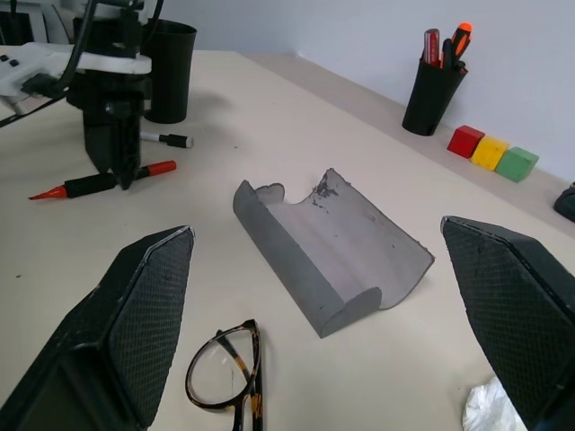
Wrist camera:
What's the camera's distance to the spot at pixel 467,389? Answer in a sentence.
As far as I can tell, the spot at pixel 467,389 is 23.5 cm from the camera.
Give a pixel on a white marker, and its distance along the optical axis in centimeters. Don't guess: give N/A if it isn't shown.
166,138, 42.6 cm
